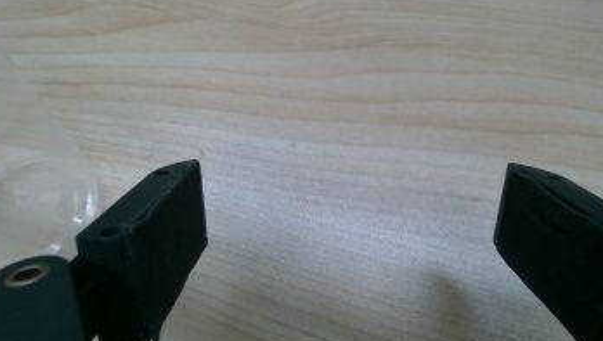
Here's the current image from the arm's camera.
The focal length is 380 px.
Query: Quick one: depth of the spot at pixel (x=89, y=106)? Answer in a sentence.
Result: The spot at pixel (x=89, y=106) sits 15.5 centimeters from the camera.
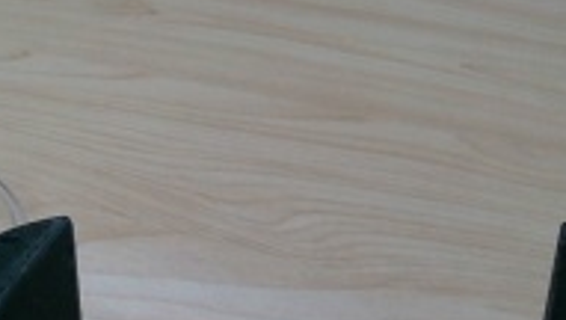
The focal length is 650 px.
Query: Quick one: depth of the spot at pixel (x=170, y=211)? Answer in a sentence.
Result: The spot at pixel (x=170, y=211) sits 25.9 centimeters from the camera.
